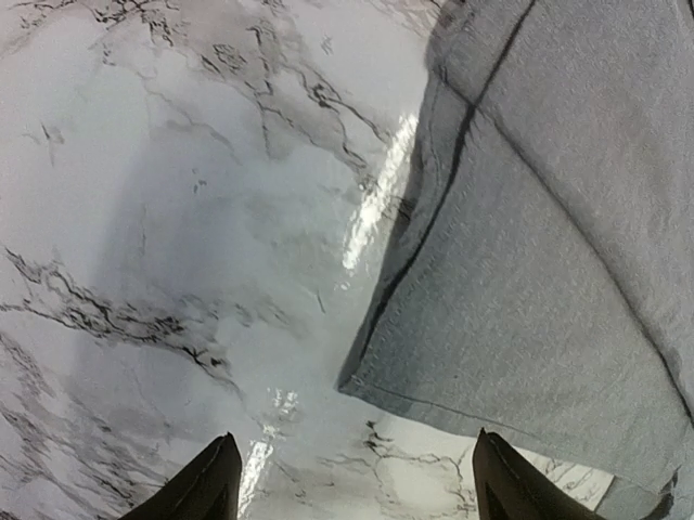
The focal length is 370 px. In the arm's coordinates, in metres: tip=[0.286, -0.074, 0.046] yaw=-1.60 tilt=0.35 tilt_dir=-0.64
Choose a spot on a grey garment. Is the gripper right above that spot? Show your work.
Grey garment: at (534, 316)
Where the gripper would land: (334, 392)
Error right in the image ~ 0.088 m
Error up in the image ~ 0.022 m
Image right, in the arm's axes = (cos(yaw), sin(yaw)) = (cos(-1.60), sin(-1.60)) = (-0.029, -1.000)
Image up, in the arm's axes = (-sin(yaw), cos(yaw)) = (1.000, -0.029)
Move = error right * image right + error up * image up = 0.088 * (-0.029, -1.000) + 0.022 * (1.000, -0.029) = (0.019, -0.089) m
Goal = tip + move = (0.286, -0.074) + (0.019, -0.089) = (0.305, -0.163) m
Length of the move = sqrt(0.019**2 + (-0.089)**2) = 0.091 m
Lined up (within 0.02 m)? 0.091 >= 0.02, so no
